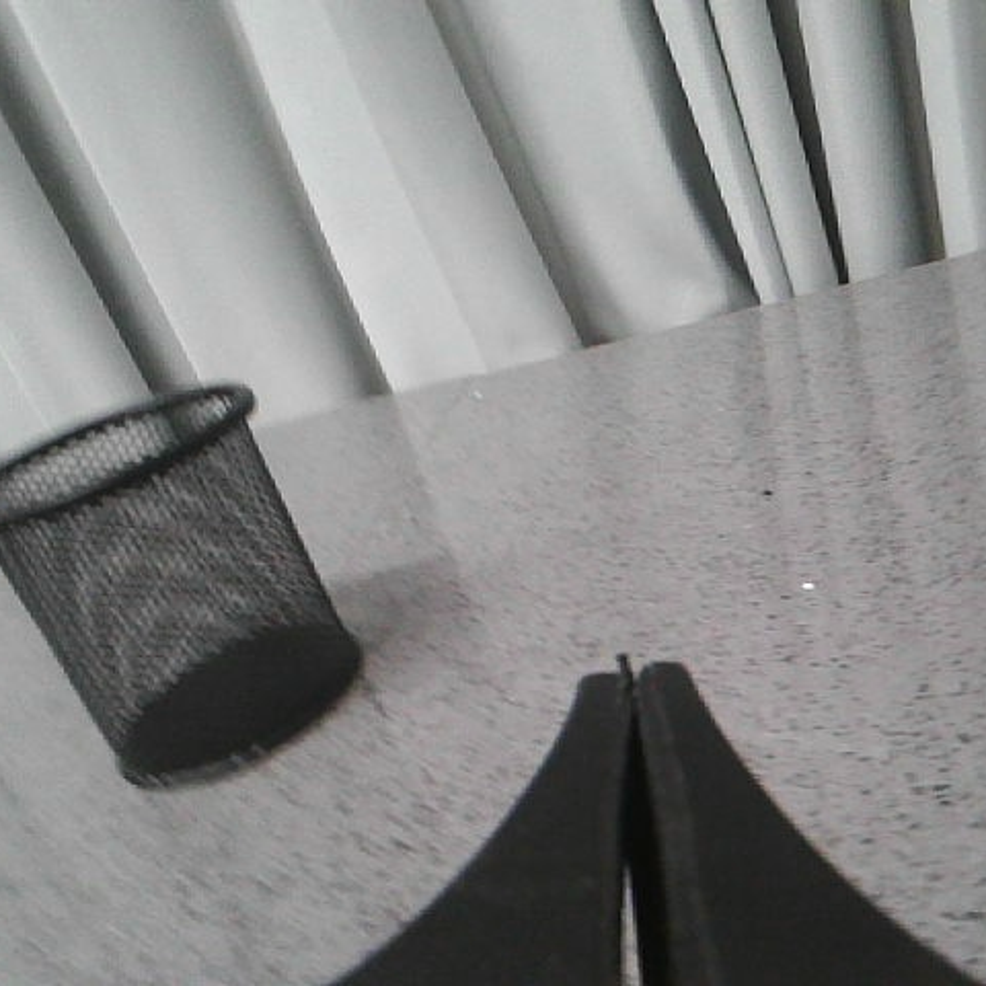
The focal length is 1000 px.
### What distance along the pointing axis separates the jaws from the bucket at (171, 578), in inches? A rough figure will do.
6 in

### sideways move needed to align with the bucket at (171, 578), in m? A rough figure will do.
0.13 m to the left

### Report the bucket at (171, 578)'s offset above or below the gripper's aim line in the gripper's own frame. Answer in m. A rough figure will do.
0.06 m down

